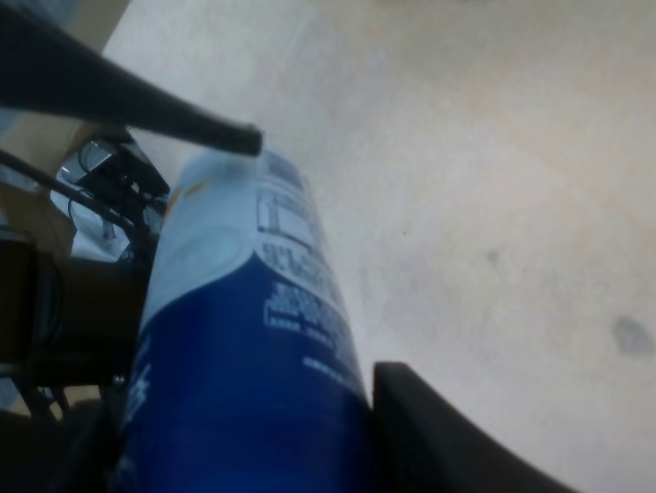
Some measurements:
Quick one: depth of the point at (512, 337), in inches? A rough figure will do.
16 in
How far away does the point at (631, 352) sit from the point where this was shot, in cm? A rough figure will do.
37 cm
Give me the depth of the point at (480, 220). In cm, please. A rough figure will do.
44 cm
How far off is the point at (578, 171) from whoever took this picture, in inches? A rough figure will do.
16 in
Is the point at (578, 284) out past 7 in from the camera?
yes
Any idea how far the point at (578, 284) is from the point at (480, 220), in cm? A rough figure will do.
8 cm
